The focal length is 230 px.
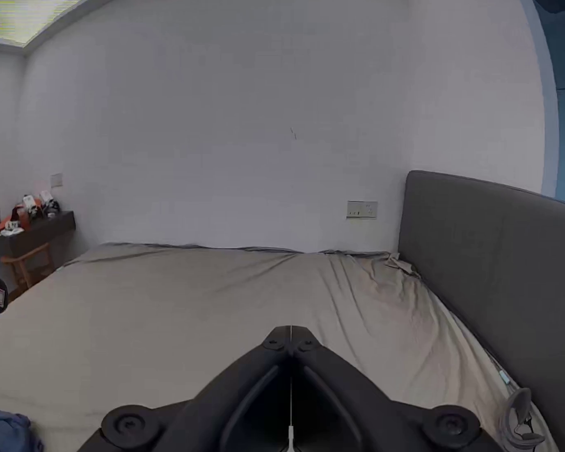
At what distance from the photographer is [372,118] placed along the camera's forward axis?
112.0cm

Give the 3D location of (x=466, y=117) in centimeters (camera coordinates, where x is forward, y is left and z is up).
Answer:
(87.9, -94.8, 57.7)

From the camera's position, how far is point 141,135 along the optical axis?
116.1 cm

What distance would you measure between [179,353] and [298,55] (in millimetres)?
1411

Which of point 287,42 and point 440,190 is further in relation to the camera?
point 287,42

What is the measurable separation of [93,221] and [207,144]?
1.030m

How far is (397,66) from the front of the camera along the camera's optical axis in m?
1.020

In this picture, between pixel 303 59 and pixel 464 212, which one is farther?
pixel 303 59

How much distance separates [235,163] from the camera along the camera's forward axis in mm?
1208

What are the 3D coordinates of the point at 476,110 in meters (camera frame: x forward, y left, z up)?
(0.815, -0.978, 0.598)

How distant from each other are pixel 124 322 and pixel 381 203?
1.350m

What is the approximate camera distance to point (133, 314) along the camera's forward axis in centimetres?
70.0

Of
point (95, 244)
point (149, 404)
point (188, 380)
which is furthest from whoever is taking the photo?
point (95, 244)

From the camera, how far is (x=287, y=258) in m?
1.235

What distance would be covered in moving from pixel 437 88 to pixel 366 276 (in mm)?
1129

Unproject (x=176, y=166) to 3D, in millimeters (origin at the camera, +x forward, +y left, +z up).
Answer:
(1216, 600, 340)

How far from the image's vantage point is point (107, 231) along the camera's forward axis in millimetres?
1335

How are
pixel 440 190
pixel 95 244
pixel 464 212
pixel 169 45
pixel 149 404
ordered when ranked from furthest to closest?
pixel 95 244, pixel 169 45, pixel 440 190, pixel 464 212, pixel 149 404

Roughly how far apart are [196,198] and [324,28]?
121.1 centimetres

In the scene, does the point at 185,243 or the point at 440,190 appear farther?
the point at 185,243

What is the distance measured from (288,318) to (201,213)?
821mm

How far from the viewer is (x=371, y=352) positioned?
58.1 centimetres

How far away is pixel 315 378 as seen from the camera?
67mm
